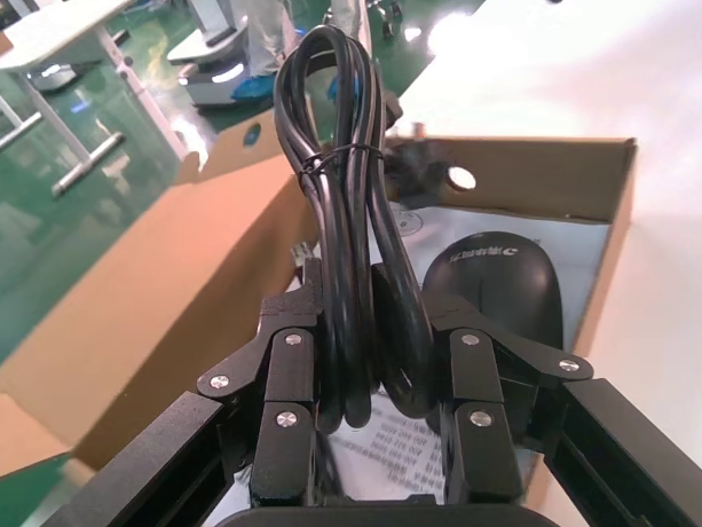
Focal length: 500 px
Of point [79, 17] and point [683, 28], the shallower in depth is point [683, 28].
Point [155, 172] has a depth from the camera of 2190 mm.
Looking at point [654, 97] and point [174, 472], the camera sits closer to point [174, 472].
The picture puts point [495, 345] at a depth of 122 mm.
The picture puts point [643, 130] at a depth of 309 mm.
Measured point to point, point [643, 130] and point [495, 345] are 253 mm apart.
